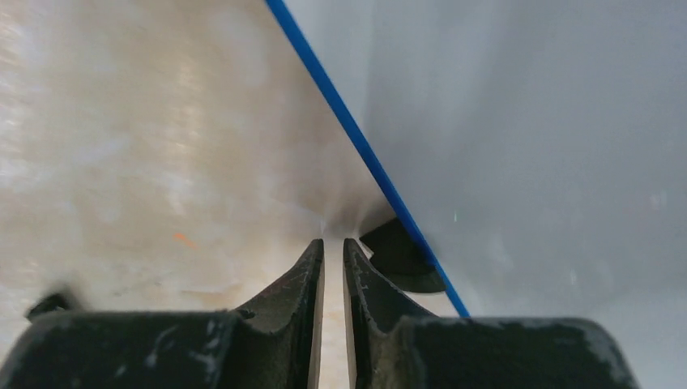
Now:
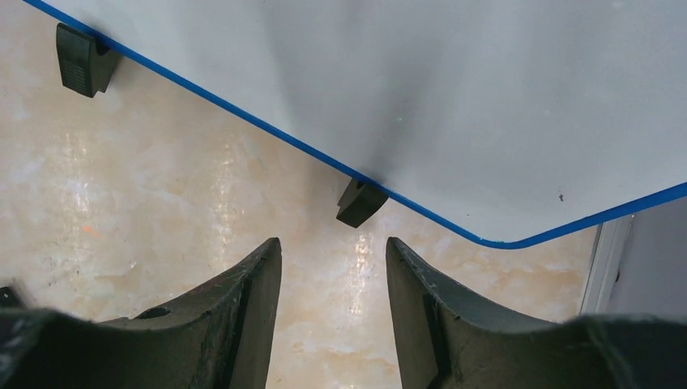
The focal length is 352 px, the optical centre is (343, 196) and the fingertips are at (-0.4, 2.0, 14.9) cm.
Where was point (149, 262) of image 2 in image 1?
[254, 282]
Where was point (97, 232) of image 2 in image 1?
[193, 243]
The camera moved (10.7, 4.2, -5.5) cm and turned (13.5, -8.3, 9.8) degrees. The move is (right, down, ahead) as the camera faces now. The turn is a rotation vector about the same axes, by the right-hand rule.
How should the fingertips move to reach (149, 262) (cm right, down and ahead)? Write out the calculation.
Match in image 1: (254, 282)
Lens distortion: small
Without the rotation = (254, 282) rotated by (-13.5, 8.3, -9.8) degrees = (325, 385)
Shift in x = 325 - 149 = 176 px
Pixels from centre = 325 - 343 = -18 px
Depth = (focal length × move right - pixels from centre × move ahead) / shift = (352 × 10.7 - (-18) × (-5.5)) / 176 = (3766.4 - 99) / 176 = 3667.4 / 176 = 20.8 cm
Right of the camera ≈ -11.6 cm
Down from the camera ≈ 4.0 cm
From the fingertips = (right, down, depth) - fingertips = (-11.6, 4.0, 20.8) - (-0.4, 2.0, 14.9) = (-11.2, 2.0, 5.9) cm
Would closing now pinch that exact spot? no
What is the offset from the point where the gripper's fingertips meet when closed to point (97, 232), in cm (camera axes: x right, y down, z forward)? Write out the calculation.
Match in image 1: (193, 243)
Lens distortion: small
Without the rotation = (193, 243) rotated by (-13.5, 8.3, -9.8) degrees = (259, 349)
Shift in x = 259 - 97 = 162 px
Pixels from centre = 259 - 343 = -84 px
Depth = (focal length × move right - pixels from centre × move ahead) / shift = (352 × 10.7 - (-84) × (-5.5)) / 162 = (3766.4 - 462) / 162 = 3304.4 / 162 = 20.4 cm
Right of the camera ≈ -14.5 cm
Down from the camera ≈ 2.1 cm
From the fingertips = (right, down, depth) - fingertips = (-14.5, 2.1, 20.4) - (-0.4, 2.0, 14.9) = (-14.1, 0.1, 5.5) cm
Would closing now pinch that exact spot? no
